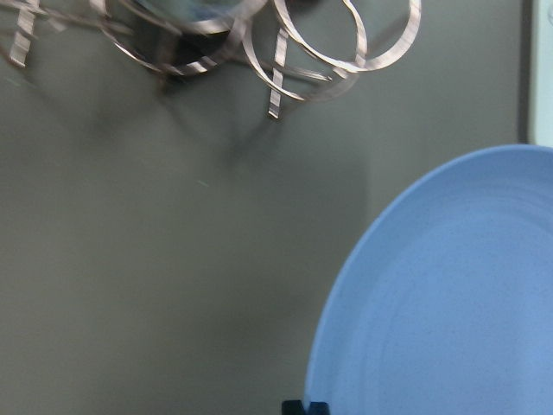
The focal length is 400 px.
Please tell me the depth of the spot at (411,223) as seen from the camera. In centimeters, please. It's about 18.7 cm away.
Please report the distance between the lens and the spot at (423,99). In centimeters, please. Depth: 36.9 cm.
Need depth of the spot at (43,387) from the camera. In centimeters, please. Depth: 26.2 cm.
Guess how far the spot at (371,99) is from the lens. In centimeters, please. I'd say 35.1 cm.
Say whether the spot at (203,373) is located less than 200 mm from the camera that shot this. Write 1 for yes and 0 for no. 0
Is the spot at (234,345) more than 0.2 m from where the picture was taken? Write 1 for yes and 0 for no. 1
